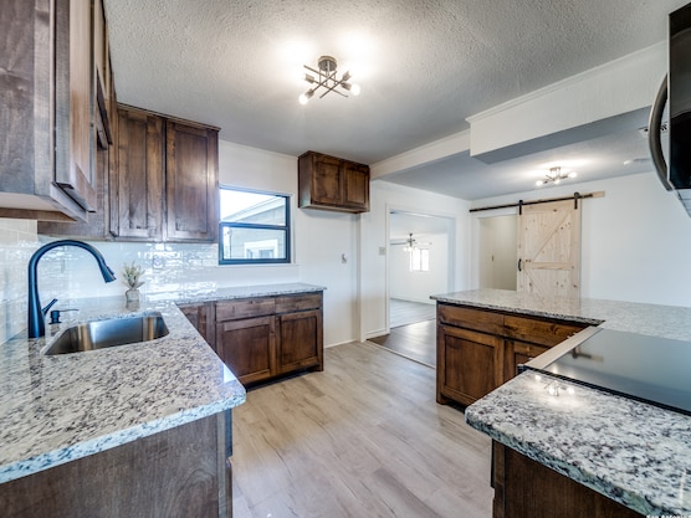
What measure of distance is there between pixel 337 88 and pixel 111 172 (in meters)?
1.84

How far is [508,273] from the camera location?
6.61 metres

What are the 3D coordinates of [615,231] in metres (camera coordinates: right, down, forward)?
(3.93, -0.40, 4.04)

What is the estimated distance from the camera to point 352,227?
13.6ft

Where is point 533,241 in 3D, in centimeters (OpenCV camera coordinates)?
(329, -30, 490)

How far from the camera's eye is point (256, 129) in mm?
2785

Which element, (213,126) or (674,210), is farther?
(674,210)

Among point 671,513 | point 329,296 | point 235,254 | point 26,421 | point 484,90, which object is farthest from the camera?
point 329,296

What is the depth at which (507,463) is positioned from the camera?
2.13 feet

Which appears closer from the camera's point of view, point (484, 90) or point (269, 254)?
point (484, 90)

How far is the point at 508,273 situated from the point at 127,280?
6.99 meters

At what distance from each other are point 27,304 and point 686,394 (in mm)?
2367

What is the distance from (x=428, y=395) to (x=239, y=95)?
293 cm

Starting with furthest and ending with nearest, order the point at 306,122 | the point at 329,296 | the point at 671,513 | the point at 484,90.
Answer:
the point at 329,296 → the point at 306,122 → the point at 484,90 → the point at 671,513

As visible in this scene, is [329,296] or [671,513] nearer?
[671,513]

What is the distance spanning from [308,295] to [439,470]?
1.88m

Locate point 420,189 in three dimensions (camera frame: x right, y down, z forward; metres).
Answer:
(1.31, -1.20, 4.93)

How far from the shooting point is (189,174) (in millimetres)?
2667

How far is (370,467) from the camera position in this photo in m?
1.74

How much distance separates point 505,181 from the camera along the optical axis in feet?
14.5

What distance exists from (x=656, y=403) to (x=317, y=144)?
10.2 feet

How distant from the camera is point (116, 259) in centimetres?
261

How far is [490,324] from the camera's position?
2.07 metres
